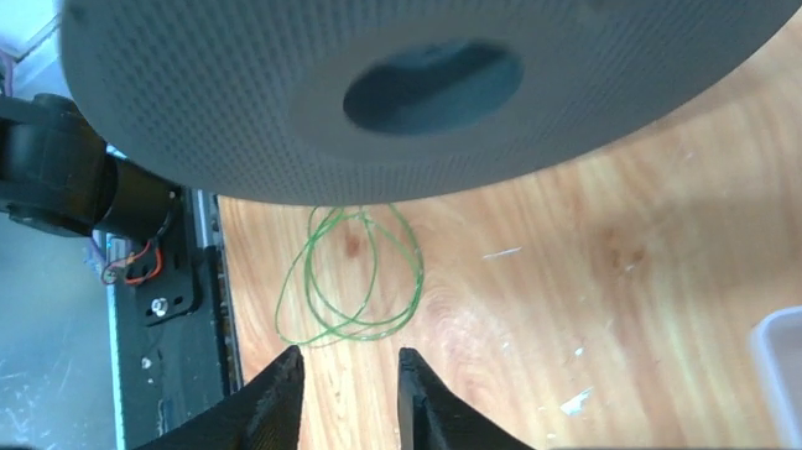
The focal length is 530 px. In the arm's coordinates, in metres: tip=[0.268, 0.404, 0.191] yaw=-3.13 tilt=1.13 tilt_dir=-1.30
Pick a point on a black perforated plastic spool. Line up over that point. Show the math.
Black perforated plastic spool: pixel (213, 78)
Spot straight below the gripper: (514, 379)
Gap right in the image: about -0.015 m
Gap up in the image: about 0.068 m
Image right, in the arm's axes = (cos(yaw), sin(yaw)) = (cos(-3.13), sin(-3.13)) = (-1.000, -0.012)
Image up, in the arm's axes = (-sin(yaw), cos(yaw)) = (0.012, -1.000)
Move = gap right * image right + gap up * image up = -0.015 * (-1.000, -0.012) + 0.068 * (0.012, -1.000) = (0.016, -0.068) m
Goal = tip + move = (0.268, 0.404) + (0.016, -0.068) = (0.284, 0.336) m
Length of the move = sqrt(0.016^2 + (-0.068)^2) = 0.070 m
Lined up to begin with (within 0.02 m)? 0.070 >= 0.02, so no
